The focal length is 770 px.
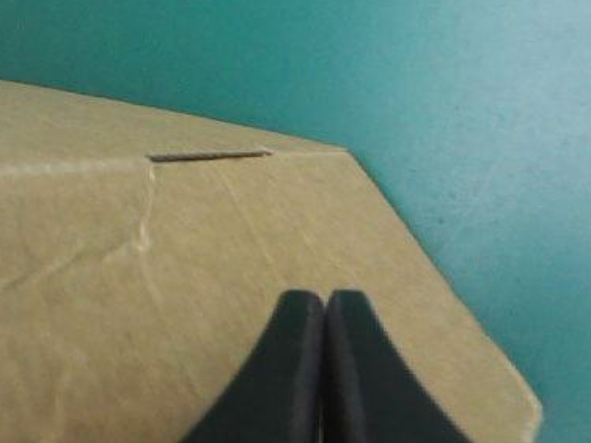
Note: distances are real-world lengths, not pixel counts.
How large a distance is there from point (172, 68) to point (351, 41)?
0.226 ft

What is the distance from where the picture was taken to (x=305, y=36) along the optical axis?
27.2 centimetres

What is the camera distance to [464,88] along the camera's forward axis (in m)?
0.254

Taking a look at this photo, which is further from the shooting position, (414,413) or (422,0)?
(422,0)

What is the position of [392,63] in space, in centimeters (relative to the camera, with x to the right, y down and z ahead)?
(3.3, -5.4, 26.2)

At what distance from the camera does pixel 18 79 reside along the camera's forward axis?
30.8 centimetres

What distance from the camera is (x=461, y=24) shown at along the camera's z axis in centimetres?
25.4

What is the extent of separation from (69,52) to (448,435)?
25.7cm

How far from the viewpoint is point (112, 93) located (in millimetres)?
295

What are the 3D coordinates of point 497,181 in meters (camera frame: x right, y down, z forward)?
(0.066, -0.013, 0.251)

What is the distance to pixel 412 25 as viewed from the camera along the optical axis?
25.9 centimetres

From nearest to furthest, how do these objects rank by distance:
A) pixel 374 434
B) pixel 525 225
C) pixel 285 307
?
pixel 374 434
pixel 285 307
pixel 525 225

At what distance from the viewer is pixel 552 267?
0.246 metres

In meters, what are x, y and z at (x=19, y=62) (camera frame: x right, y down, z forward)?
(-0.109, -0.064, 0.308)

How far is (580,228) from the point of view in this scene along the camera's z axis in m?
0.243

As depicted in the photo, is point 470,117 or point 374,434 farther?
point 470,117

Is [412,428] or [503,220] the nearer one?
[412,428]

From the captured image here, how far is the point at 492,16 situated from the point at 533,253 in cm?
7.9

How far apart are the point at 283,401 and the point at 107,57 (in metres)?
0.234

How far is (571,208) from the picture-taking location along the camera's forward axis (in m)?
0.244

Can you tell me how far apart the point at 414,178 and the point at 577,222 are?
5.3 cm

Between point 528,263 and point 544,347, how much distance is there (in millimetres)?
26

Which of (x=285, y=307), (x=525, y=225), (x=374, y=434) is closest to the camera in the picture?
(x=374, y=434)
